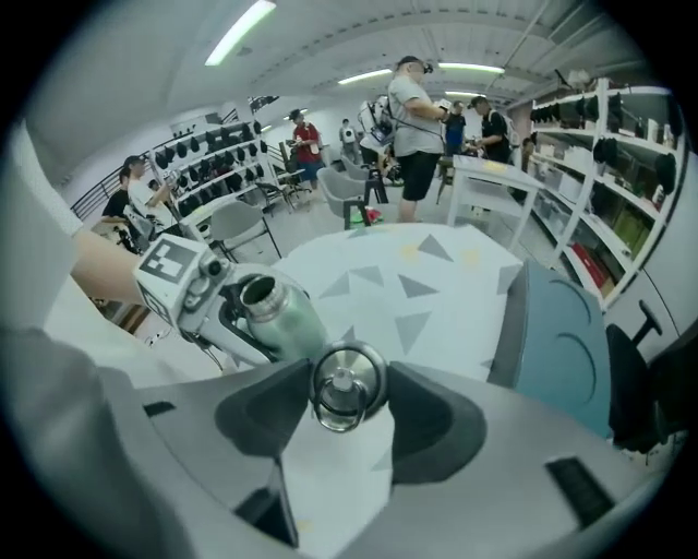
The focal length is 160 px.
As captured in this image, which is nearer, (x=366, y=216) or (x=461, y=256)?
(x=461, y=256)

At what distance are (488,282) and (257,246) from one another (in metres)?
2.288

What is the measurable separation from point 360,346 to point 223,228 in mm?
1389

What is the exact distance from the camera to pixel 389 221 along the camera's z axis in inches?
39.67

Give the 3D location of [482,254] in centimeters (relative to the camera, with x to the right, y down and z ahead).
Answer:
(28.1, -5.5, 29.6)

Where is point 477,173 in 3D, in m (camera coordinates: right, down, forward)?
(0.764, -0.658, 0.749)

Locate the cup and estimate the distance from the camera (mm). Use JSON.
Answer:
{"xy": [278, 313], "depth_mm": 142}

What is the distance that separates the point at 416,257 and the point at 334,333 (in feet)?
0.721

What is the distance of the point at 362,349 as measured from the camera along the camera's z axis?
0.327 feet

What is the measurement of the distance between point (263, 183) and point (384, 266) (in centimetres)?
316.2

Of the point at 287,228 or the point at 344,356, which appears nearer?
the point at 344,356

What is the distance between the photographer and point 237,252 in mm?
1918

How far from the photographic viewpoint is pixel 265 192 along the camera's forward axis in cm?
248.5

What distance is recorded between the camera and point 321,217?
228.7 cm

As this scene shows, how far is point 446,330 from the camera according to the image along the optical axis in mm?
206

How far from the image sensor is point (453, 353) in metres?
0.183

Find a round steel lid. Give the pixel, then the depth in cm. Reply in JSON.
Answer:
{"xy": [345, 385], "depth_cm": 8.5}

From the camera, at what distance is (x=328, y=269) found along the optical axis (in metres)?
0.336

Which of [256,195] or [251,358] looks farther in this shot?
[256,195]
